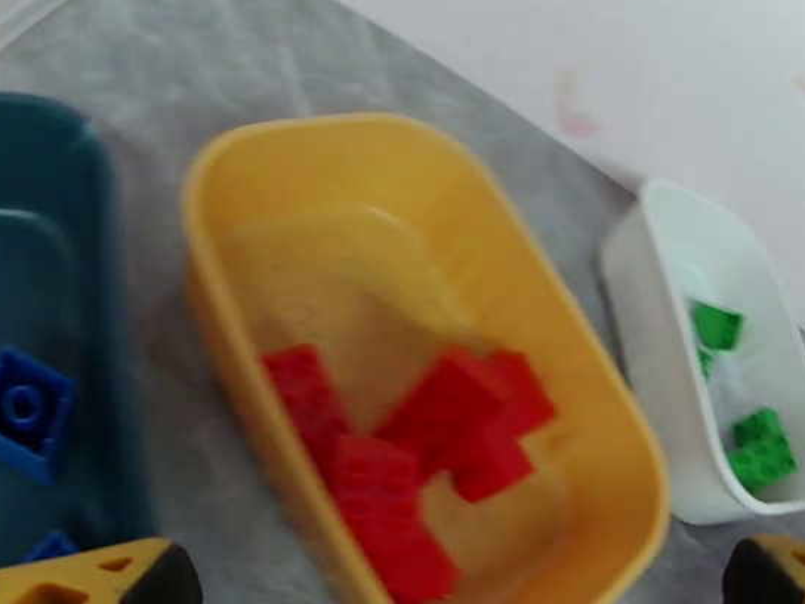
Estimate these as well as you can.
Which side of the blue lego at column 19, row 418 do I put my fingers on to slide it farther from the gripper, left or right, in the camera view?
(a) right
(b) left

a

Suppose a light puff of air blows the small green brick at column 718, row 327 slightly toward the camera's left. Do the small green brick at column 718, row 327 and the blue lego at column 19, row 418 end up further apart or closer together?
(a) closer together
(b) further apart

a

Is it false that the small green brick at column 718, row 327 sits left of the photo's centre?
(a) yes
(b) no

a

